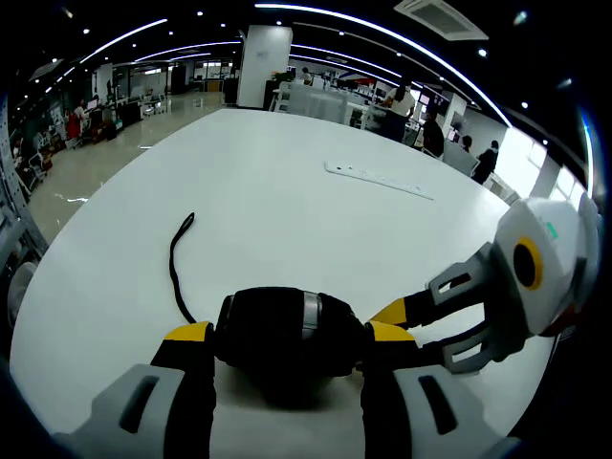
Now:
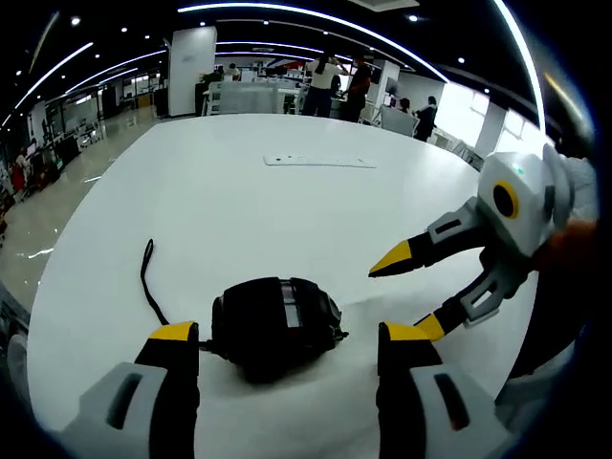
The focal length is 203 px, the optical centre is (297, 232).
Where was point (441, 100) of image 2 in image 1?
[502, 145]
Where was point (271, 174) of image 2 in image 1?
[327, 182]
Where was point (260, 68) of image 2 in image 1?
[332, 78]
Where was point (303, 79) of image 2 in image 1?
[373, 98]
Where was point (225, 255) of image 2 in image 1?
[262, 249]
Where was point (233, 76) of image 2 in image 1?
[305, 81]
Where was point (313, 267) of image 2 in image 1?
[348, 284]
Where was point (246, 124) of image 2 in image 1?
[311, 129]
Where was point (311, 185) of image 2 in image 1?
[365, 202]
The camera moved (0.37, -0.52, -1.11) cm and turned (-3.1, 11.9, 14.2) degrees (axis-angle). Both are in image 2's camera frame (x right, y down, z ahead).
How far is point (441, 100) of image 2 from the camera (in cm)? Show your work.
Same point in image 1: (502, 145)
Lens distortion: too large to triangulate
Depth ≈ 392.3 cm
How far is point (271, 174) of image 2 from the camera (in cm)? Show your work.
Same point in image 1: (327, 182)
Lens distortion: small
Without the rotation = (327, 182) rotated by (3.1, -11.9, -14.2) degrees = (270, 170)
Shift in y = 170 - 174 = -4 px, too small to triangulate
Depth ≈ 38.3 cm
